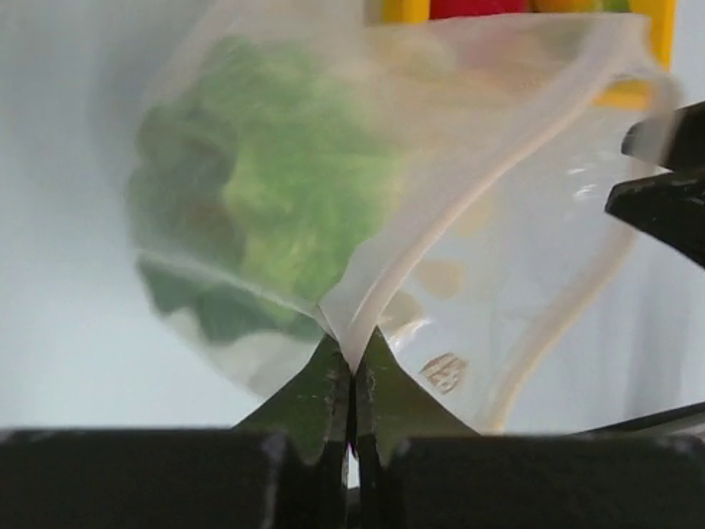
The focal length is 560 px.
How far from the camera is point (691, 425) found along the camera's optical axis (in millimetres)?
643

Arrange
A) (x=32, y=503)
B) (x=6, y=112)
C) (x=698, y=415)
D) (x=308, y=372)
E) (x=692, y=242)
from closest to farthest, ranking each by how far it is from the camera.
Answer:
(x=32, y=503), (x=308, y=372), (x=692, y=242), (x=6, y=112), (x=698, y=415)

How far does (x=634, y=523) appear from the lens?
0.103 feet

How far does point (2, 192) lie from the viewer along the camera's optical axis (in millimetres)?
294

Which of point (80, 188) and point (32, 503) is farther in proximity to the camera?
point (80, 188)

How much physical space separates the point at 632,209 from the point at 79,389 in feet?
1.001

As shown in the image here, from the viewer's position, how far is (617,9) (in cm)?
42.0

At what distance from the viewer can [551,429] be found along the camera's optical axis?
534 mm

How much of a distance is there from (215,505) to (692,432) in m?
0.755

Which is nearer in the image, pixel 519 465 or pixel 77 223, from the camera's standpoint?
pixel 519 465

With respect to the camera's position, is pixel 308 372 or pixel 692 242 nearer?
pixel 308 372

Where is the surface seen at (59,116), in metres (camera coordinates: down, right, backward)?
(-0.080, -0.159, -0.301)

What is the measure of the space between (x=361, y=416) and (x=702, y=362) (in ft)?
2.270

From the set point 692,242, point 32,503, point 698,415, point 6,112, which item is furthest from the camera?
point 698,415

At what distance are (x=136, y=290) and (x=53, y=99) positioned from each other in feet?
0.374

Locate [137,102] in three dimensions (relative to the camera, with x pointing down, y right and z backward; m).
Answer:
(-0.093, -0.122, -0.317)

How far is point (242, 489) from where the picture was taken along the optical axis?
0.108 feet

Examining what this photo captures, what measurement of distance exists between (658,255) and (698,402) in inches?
8.37

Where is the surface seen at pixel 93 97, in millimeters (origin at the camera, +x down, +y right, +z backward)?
(-92, -143, -307)

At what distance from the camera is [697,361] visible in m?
0.635

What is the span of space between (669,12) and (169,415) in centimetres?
47.6

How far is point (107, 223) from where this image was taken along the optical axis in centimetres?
32.1

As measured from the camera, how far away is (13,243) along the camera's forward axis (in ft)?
0.985
